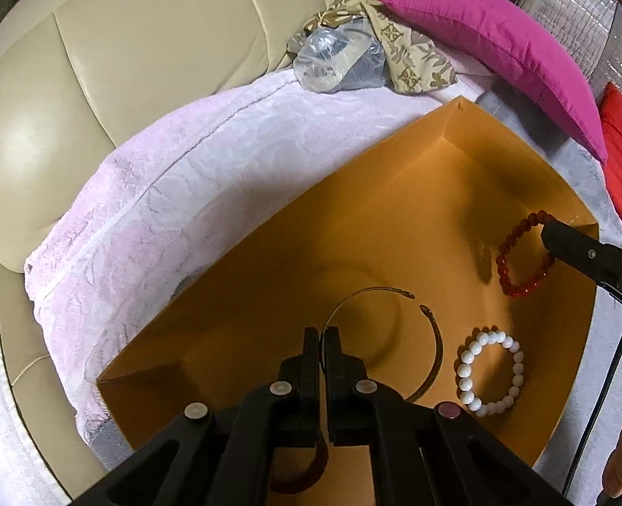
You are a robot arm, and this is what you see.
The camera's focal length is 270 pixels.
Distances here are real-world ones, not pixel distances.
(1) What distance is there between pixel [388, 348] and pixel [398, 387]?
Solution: ~26 mm
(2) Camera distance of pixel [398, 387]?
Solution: Depth: 141 mm.
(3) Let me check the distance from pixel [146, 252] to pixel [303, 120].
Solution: About 205 mm, straight-line.
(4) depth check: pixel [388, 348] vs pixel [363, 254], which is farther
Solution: Farther: pixel [363, 254]
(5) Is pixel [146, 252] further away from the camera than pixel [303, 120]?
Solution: No.
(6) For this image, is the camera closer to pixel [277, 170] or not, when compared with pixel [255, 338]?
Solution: No.
